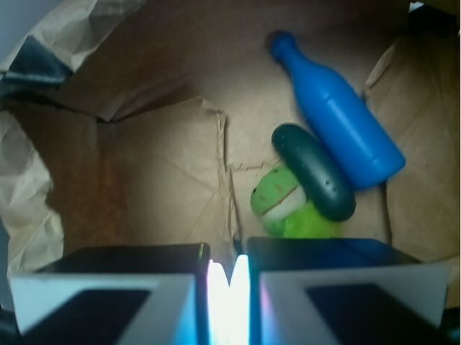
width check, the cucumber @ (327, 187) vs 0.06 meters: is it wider No.
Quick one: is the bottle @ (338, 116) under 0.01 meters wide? No.
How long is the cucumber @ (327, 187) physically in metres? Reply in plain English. About 0.071 meters, I think.
